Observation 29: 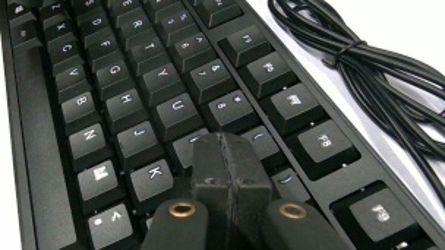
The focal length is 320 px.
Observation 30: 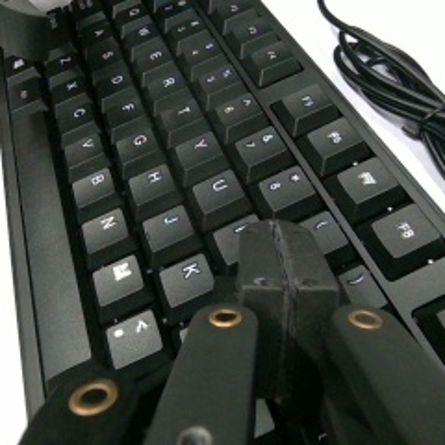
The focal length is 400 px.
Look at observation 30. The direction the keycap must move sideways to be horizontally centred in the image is left.
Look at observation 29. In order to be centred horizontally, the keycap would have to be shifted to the left.
